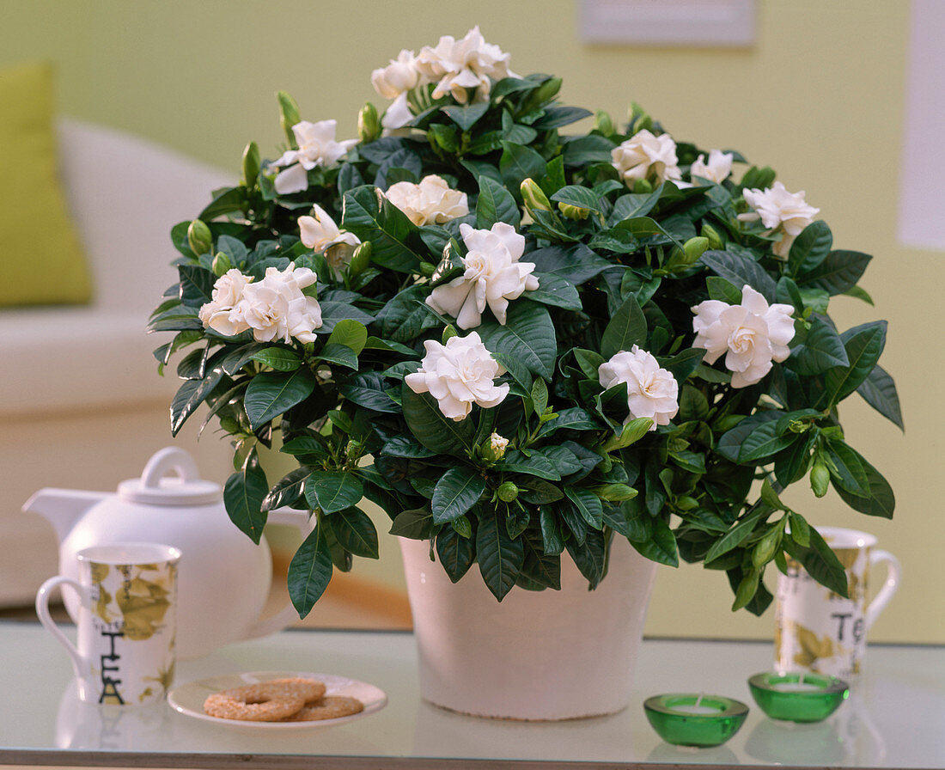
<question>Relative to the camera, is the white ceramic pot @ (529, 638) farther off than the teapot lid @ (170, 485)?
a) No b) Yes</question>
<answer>a</answer>
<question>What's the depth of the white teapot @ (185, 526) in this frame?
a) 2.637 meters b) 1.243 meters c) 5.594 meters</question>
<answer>b</answer>
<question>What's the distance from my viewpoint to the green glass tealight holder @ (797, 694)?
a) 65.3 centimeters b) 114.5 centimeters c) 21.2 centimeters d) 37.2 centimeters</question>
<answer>b</answer>
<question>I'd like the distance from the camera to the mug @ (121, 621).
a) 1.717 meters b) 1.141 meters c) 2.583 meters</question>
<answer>b</answer>
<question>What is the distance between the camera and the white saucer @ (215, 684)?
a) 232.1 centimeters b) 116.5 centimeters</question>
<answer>b</answer>
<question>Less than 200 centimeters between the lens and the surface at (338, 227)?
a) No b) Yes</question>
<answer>b</answer>
